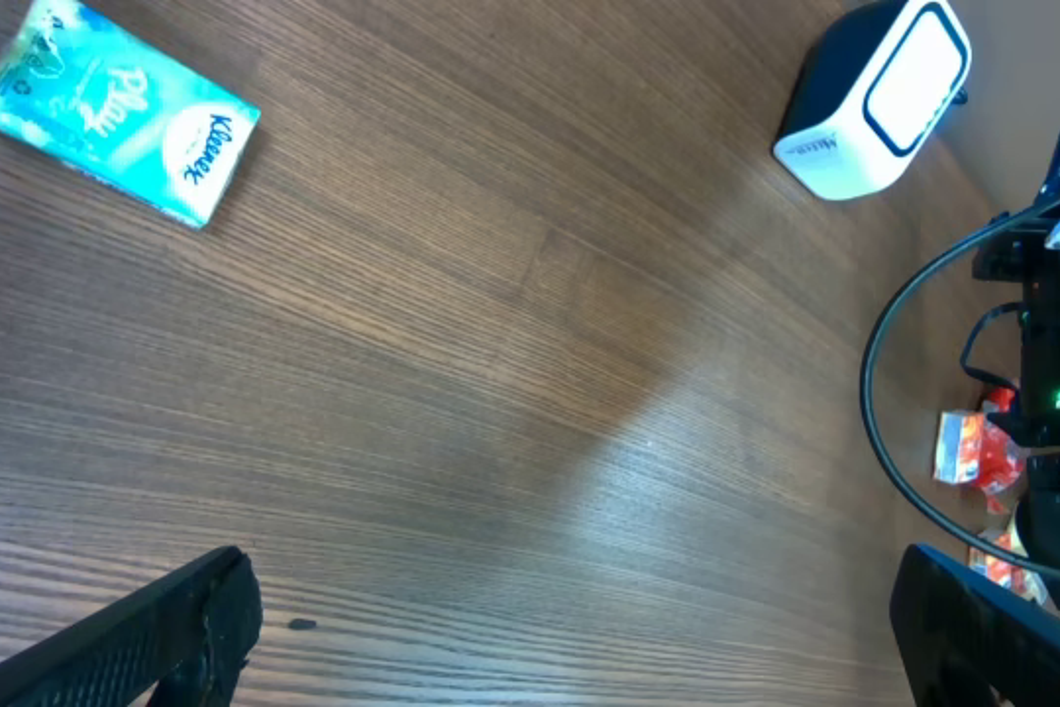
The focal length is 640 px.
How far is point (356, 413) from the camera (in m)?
0.315
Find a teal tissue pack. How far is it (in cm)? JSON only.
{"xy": [89, 95], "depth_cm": 22.0}
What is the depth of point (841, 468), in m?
0.570
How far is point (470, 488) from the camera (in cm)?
35.7
